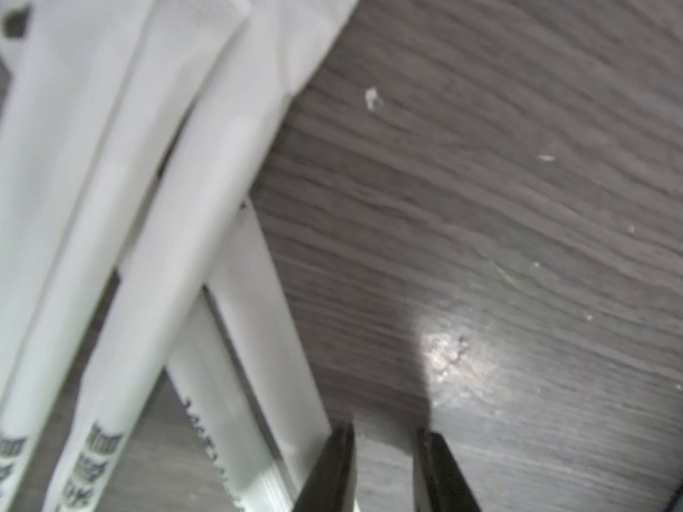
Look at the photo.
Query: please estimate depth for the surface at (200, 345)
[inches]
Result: 3.2 in.
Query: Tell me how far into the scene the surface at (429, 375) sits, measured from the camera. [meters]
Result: 0.091 m.
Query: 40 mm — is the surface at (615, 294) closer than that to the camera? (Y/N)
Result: N.
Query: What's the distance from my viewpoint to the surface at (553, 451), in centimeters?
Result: 10.2 cm.
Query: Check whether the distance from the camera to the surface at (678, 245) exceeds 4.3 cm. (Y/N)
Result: Y.
